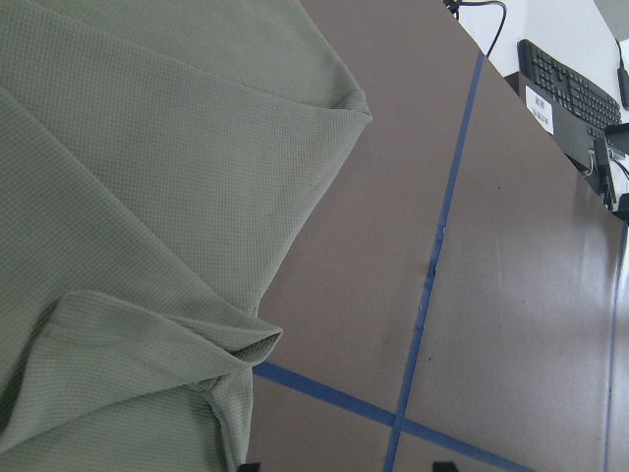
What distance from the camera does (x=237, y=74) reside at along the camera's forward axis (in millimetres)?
295

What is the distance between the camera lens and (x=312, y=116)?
326 mm

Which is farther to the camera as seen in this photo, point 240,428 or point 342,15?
point 342,15

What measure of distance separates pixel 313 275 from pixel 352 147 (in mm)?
109

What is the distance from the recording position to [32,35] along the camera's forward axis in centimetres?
21.9

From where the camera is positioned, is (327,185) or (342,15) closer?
(327,185)

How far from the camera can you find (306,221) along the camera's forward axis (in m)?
0.32

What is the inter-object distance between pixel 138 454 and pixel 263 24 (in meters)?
0.27

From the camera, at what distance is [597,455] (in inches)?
21.90

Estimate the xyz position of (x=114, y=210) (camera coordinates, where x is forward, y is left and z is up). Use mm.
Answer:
(231, 101, 14)

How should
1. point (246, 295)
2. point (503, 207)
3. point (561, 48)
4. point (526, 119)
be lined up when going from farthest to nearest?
point (561, 48), point (526, 119), point (503, 207), point (246, 295)

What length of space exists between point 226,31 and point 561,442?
1.739 ft

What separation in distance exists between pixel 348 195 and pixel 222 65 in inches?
4.98

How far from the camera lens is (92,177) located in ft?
0.74

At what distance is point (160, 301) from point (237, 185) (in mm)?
85

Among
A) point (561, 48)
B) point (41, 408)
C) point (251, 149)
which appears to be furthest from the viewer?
point (561, 48)

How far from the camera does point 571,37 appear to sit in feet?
3.14

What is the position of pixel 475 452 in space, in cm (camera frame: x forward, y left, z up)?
(40.2, -14.1, -18.9)

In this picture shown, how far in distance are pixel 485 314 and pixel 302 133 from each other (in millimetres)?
256

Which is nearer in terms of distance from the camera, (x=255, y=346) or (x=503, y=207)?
(x=255, y=346)

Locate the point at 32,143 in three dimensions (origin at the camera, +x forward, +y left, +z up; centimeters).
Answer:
(21.3, 13.2, 4.5)

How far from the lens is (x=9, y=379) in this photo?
194mm

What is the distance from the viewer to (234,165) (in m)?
0.28
